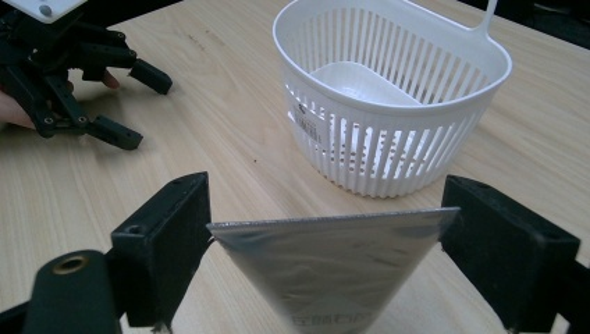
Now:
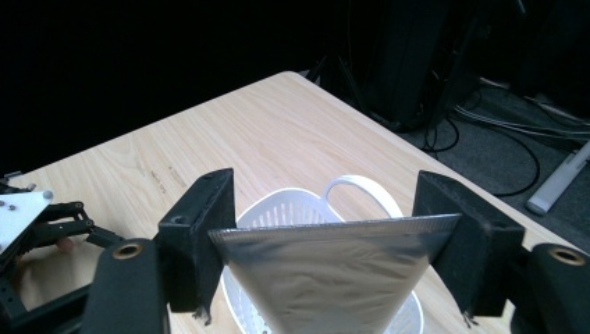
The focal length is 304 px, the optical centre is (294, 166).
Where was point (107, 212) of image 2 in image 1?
hidden
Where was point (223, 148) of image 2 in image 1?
[260, 14]
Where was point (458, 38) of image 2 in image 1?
out of view
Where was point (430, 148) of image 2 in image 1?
hidden
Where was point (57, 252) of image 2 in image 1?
[104, 95]
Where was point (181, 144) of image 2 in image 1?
[216, 13]
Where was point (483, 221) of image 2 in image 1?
on the gripper
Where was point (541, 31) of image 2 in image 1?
out of view
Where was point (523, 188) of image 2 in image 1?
hidden
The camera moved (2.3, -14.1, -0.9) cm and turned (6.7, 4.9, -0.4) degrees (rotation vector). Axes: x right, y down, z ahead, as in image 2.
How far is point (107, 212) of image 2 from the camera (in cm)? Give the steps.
Same point in image 1: hidden, so can't triangulate
Depth ≈ 38.2 cm
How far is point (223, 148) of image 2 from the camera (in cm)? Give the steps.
Same point in image 1: (260, 14)
Lens distortion: small
Corrected for the turn = (260, 14) rotated by (-6.7, -4.9, 0.4) degrees = (237, 54)
Parallax in y = 54 − 148 = -94 px
Pixels from centre = 54 − 166 = -112 px
Depth = (focal length × move down − pixels from centre × move ahead) ÷ parallax = (304 × (-14.1) − (-112) × (-0.9)) ÷ (-94) = (-4286.4 − 100.8) ÷ (-94) = -4387.2 ÷ (-94) = 46.7 cm
